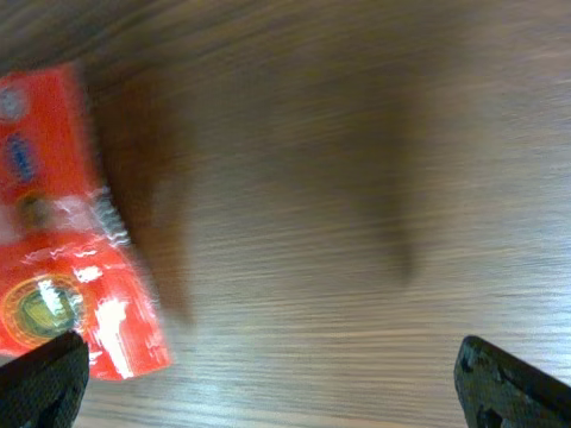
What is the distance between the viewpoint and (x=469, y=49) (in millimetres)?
91

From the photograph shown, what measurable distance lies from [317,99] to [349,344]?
0.264 ft

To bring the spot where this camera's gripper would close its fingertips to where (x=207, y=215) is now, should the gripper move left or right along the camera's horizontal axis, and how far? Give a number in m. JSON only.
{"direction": "left", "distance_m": 0.023}

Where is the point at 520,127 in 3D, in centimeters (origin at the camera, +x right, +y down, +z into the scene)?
(5.6, -2.0, 9.3)

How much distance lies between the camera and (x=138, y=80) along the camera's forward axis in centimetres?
12.0

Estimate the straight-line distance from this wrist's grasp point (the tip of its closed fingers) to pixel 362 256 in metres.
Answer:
0.04

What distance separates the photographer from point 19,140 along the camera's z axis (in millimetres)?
113

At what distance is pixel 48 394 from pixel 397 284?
9.3 centimetres

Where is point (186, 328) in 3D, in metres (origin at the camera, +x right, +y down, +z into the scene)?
(-0.040, 0.046, 0.153)

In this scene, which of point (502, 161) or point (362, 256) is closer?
point (502, 161)

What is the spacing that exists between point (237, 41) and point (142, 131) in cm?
4.5

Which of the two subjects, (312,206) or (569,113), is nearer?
(569,113)

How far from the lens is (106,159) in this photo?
5.33 inches

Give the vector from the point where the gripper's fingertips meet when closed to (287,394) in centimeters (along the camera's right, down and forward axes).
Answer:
(0.5, 3.5, 5.4)

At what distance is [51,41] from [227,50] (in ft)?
0.21

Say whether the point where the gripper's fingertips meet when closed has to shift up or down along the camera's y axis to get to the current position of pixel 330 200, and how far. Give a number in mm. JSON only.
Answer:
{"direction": "up", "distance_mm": 39}

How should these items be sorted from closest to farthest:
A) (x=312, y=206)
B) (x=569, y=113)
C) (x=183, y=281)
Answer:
(x=569, y=113) < (x=312, y=206) < (x=183, y=281)

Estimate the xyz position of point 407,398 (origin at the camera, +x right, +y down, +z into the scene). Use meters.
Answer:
(0.041, 0.062, 0.132)

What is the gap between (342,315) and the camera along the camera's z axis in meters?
0.13

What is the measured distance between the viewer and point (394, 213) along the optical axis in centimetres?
11.0

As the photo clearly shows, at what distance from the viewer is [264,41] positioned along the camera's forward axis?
104 mm

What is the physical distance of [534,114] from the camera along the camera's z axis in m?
0.09

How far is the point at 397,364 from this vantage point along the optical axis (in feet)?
0.42

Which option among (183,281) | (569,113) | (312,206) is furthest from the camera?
(183,281)

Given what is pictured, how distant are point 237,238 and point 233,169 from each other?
24 millimetres

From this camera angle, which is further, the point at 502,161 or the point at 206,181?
the point at 206,181

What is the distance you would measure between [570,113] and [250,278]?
0.10 m
